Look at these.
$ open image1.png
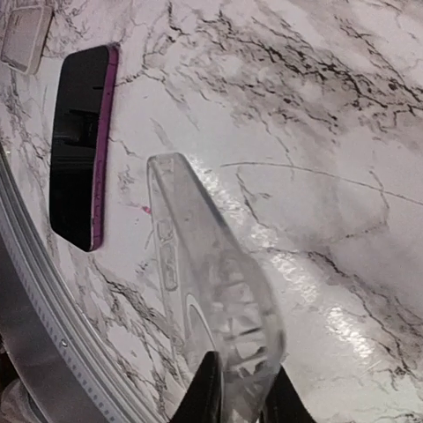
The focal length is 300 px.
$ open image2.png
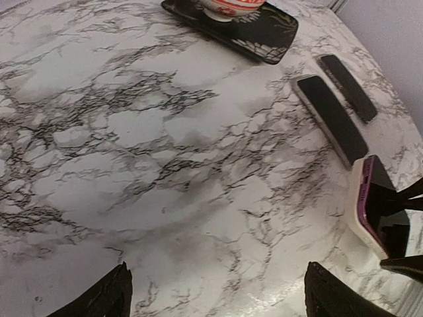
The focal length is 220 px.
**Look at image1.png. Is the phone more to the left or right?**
left

